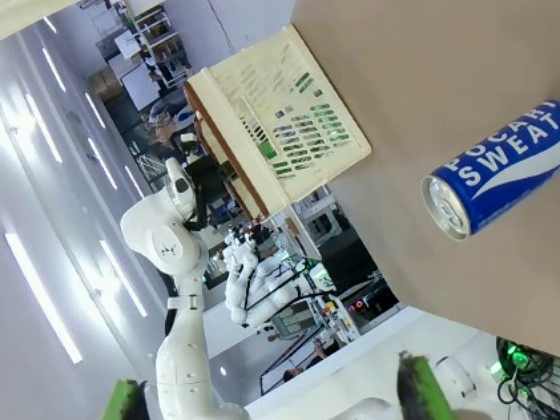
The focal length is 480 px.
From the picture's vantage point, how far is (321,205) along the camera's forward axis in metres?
3.992

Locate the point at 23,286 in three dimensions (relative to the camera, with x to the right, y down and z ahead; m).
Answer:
(-1.854, 0.525, 3.047)

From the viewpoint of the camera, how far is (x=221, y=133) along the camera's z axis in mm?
718

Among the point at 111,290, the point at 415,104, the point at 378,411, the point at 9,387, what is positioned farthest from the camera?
the point at 111,290

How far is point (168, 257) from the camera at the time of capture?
937mm

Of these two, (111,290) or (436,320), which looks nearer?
(436,320)

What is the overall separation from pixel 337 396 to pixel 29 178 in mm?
3662

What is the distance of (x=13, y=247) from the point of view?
10.399ft

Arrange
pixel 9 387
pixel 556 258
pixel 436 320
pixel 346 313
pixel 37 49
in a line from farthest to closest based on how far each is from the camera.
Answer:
pixel 37 49 > pixel 346 313 > pixel 9 387 > pixel 436 320 > pixel 556 258

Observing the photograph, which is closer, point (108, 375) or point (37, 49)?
point (108, 375)

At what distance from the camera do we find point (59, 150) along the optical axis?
5.246m

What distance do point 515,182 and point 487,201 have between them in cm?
2.9

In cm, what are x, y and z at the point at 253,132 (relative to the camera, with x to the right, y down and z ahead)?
(-4.1, -12.1, 72.8)

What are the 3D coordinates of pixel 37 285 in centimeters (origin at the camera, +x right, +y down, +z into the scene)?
(-182.9, 54.3, 322.9)

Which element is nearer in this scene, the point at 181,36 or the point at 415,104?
the point at 415,104

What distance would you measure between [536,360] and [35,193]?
14.453 feet

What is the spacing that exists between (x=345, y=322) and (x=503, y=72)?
3.085 meters

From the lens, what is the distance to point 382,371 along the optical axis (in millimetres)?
1888

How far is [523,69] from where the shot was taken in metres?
0.343

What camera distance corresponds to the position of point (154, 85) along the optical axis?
5.899 metres

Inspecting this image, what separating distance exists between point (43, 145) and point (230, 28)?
97.18 inches

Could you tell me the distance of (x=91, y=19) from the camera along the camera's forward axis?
18.796 feet

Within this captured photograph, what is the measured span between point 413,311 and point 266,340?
4686 mm
